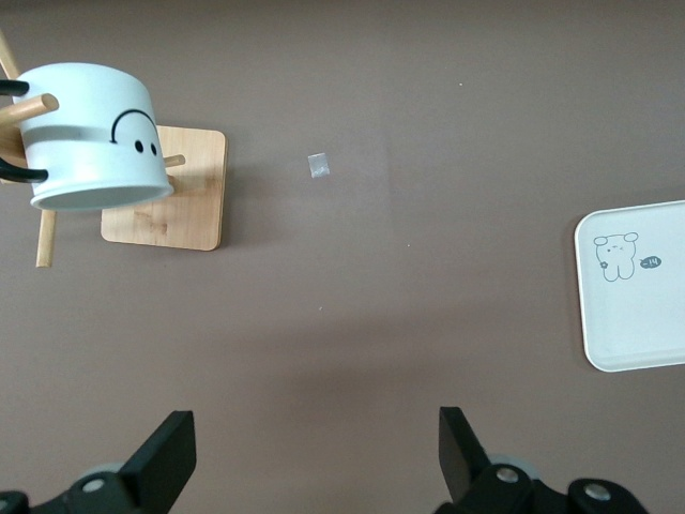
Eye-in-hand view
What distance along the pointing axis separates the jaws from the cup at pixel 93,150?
0.127 m
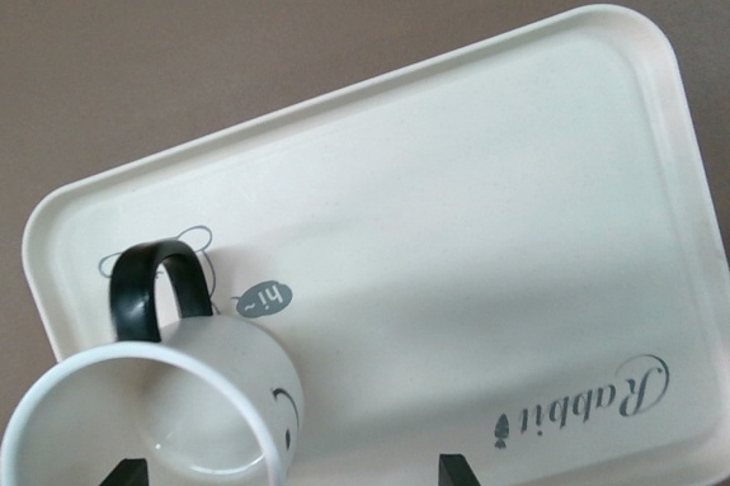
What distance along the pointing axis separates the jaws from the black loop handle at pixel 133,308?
0.009 m
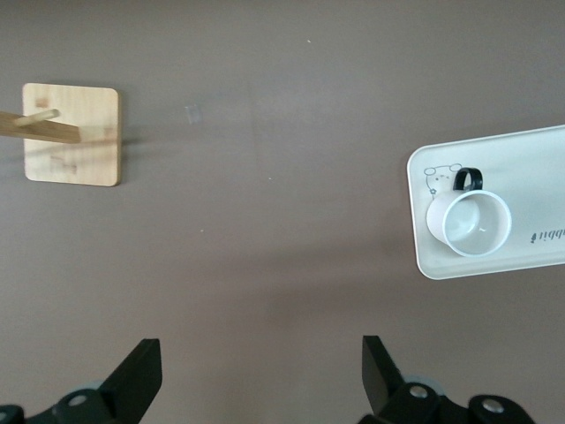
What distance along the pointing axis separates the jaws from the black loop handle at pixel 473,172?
0.330 m
